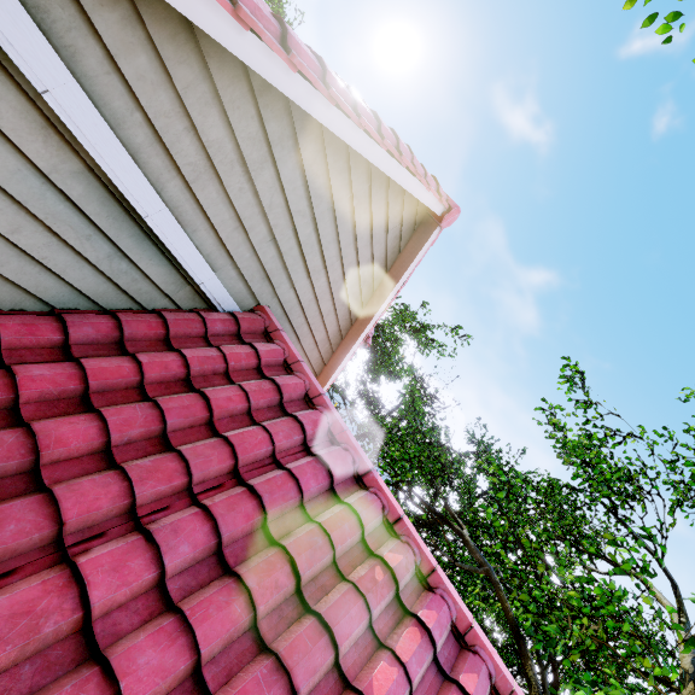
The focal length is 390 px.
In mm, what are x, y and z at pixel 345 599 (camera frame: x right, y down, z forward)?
(-13, 2015, 3059)

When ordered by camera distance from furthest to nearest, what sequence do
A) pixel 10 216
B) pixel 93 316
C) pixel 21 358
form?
pixel 93 316 → pixel 21 358 → pixel 10 216

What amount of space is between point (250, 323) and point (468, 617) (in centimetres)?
384

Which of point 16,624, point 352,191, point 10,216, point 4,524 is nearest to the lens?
point 16,624

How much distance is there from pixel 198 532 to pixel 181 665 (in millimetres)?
750

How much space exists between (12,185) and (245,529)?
283cm

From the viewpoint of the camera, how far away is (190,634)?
2.37 m

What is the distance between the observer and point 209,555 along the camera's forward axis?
2.79 metres

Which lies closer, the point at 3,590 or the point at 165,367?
the point at 3,590

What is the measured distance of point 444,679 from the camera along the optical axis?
316cm

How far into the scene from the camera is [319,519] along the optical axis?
345 centimetres

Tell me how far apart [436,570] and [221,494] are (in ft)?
7.34

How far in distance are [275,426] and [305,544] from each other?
1.14 metres

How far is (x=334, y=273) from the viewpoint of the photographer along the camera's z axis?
5.44 meters

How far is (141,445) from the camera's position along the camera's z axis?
3058mm

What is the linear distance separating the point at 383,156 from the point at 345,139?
1.81 ft

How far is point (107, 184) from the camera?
2.84 m

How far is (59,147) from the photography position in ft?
8.28

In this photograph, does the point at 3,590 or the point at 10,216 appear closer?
the point at 3,590

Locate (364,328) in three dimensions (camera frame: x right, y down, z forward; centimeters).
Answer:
(32, -34, 695)

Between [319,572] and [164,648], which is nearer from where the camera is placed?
[164,648]

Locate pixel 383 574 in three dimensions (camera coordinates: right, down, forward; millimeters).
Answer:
(318, 2024, 3392)

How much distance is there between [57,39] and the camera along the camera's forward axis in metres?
2.12
